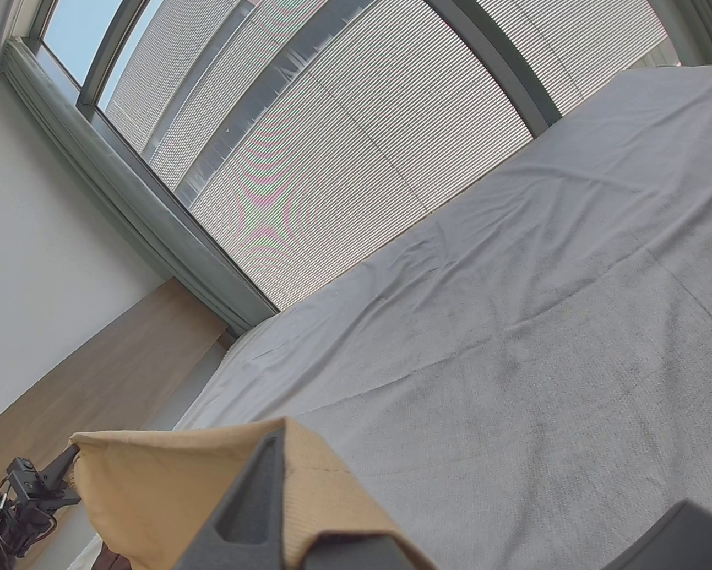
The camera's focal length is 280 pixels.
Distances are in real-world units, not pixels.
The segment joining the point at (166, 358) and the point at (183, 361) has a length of three inches.
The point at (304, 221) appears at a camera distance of forty-seven inches.
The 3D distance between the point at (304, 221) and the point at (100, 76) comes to fifty-five inches.
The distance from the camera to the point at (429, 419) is thirteen inches.
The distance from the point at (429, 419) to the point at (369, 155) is thirty-eight inches.
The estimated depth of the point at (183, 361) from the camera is forty-two inches.
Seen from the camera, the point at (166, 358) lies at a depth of forty inches.
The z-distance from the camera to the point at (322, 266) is fifty inches.
